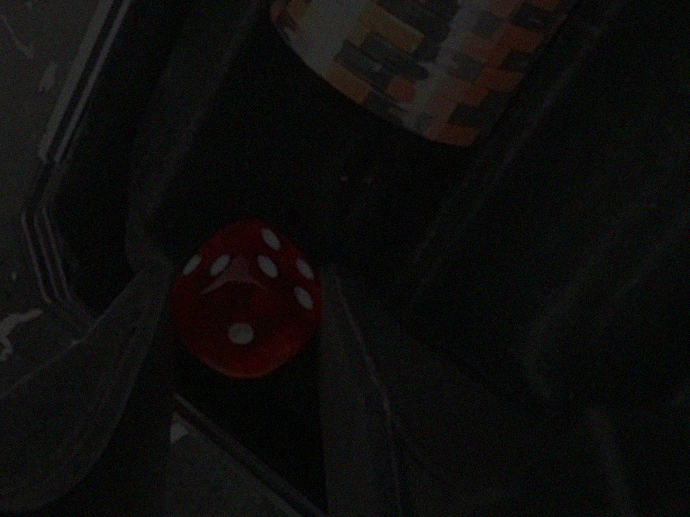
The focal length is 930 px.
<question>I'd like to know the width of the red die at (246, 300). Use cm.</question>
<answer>About 2.4cm.</answer>
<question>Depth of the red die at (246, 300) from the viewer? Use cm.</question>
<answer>About 14.3cm.</answer>
